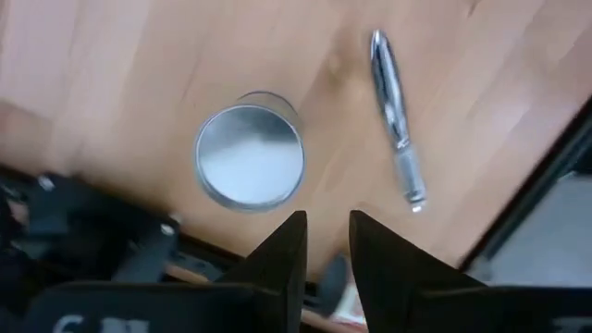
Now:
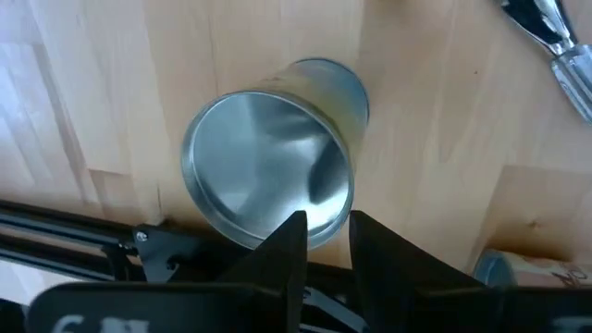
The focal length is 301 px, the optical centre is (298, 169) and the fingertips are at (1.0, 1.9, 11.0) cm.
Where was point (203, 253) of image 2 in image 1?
[103, 213]
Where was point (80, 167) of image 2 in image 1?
out of view
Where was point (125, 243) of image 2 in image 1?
[14, 187]
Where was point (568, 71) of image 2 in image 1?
[400, 159]
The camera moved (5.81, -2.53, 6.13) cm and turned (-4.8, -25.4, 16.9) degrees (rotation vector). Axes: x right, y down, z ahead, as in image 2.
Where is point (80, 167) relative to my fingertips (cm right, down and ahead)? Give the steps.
Same point in image 1: out of view, so can't triangulate
Estimated depth ≈ 26.7 cm
Right of the camera ≈ -19.7 cm
Down from the camera ≈ -0.1 cm
From the fingertips = (right, down, depth) - fingertips = (-19.7, -0.1, 26.7) - (1.0, 1.9, 11.0) = (-20.7, -2.0, 15.7) cm
Would the fingertips close on that exact spot? no
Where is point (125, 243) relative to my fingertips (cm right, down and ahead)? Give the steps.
Same point in image 1: (14, 187)
Lens distortion: small
With the camera's turn undone = (14, 187) rotated by (4.8, 25.4, -16.9) degrees = (210, 206)
Disparity in x = 210 - 125 = 85 px
Pixels from centre = 210 - 298 = -88 px
Depth = (focal length × move right - pixels from centre × move ahead) / disparity = (301 × 5.81 - (-88) × 6.13) / 85 = (1748.81 - (-539.44)) / 85 = 2288.25 / 85 = 26.9 cm
Right of the camera ≈ -15.7 cm
Down from the camera ≈ 6.7 cm
From the fingertips = (right, down, depth) - fingertips = (-15.7, 6.7, 26.9) - (1.0, 1.9, 11.0) = (-16.7, 4.8, 15.9) cm
Would the fingertips close on that exact spot? no
